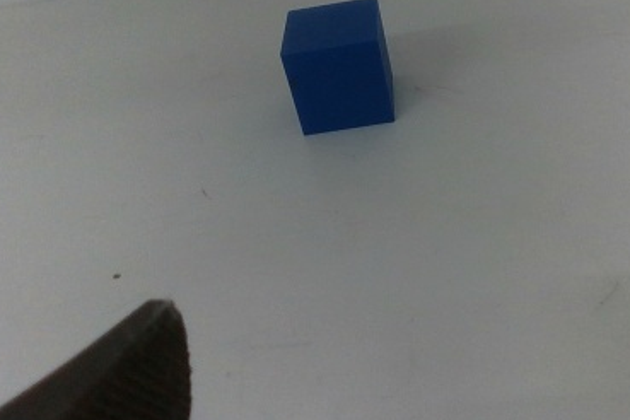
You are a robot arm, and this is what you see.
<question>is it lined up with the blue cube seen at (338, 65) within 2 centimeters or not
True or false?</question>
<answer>False</answer>
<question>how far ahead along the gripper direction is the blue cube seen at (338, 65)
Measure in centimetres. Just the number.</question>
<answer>28.7</answer>
